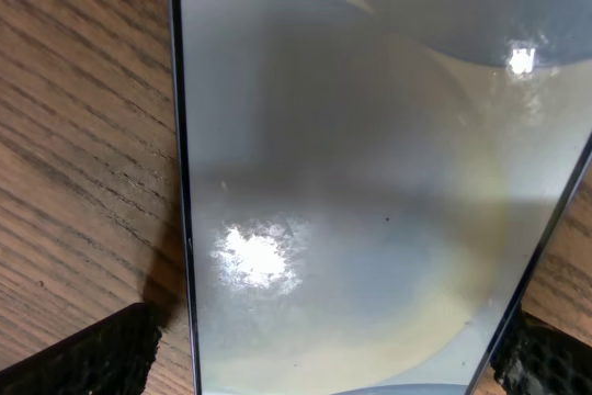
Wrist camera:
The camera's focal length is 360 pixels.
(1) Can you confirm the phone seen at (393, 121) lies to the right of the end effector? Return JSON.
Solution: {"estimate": true}
